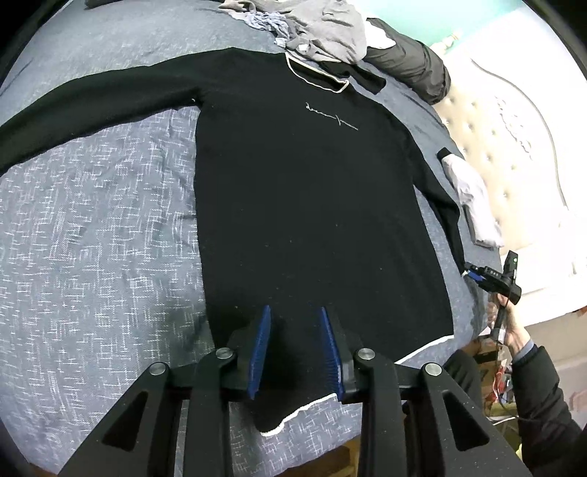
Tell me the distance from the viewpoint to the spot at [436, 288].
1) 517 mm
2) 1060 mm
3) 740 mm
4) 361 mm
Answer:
4
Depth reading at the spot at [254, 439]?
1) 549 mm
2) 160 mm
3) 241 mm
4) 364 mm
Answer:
2
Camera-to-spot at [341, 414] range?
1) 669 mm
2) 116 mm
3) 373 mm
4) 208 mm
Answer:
4
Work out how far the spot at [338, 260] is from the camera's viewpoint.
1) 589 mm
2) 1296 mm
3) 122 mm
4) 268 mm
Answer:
4
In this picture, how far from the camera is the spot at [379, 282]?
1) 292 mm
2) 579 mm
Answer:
1
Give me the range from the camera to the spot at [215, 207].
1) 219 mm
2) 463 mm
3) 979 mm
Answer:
1
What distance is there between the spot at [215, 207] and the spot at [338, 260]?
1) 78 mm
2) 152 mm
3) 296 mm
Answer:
2
